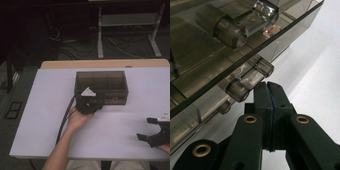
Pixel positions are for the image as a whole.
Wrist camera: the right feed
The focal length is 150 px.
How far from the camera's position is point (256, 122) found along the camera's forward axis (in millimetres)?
70

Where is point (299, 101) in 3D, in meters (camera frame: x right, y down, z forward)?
(0.047, 0.018, 0.163)

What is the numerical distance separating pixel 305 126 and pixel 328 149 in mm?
14

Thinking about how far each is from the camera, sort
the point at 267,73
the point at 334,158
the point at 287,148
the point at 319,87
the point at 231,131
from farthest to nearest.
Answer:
the point at 319,87 > the point at 231,131 > the point at 267,73 > the point at 287,148 > the point at 334,158

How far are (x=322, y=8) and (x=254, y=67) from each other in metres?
0.272

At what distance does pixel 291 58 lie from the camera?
0.198 m

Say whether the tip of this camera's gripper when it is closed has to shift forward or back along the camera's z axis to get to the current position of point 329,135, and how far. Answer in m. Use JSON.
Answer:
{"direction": "forward", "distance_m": 0.035}

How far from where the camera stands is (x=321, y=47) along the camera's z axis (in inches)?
8.80

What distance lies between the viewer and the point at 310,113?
0.516 feet

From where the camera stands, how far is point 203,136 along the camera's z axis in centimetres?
10.9

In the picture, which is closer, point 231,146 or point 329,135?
point 231,146

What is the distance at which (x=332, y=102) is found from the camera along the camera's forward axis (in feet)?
0.564

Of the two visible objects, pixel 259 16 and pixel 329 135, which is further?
pixel 329 135

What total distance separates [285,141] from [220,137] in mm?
62

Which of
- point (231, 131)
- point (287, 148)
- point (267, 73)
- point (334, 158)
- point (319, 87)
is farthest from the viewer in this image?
point (319, 87)

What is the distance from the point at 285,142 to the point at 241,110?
0.226 ft

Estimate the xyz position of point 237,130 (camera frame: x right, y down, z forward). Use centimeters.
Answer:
(-0.8, 1.9, 6.4)

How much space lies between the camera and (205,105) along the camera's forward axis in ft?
0.246

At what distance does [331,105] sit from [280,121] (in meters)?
0.114

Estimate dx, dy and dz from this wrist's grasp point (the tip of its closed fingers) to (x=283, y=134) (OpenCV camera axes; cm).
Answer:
(0.7, 1.8, -3.3)

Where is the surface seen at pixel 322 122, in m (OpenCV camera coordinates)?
(0.067, 0.038, 0.154)

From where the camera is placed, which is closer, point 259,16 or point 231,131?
point 259,16

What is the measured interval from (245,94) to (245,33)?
3.6 centimetres

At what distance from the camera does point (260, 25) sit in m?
0.069

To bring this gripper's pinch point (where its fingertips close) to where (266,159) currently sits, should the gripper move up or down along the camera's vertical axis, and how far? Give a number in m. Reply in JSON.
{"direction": "down", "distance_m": 0.053}

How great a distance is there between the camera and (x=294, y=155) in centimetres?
6.8

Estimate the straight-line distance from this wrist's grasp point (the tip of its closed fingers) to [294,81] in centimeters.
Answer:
7.4
